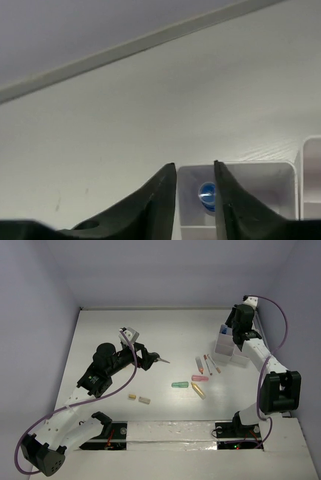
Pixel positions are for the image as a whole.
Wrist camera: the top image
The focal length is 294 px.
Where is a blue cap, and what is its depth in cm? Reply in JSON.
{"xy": [207, 193], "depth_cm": 22.5}
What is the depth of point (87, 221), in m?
0.079
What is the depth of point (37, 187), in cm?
38.9
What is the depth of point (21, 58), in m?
0.441
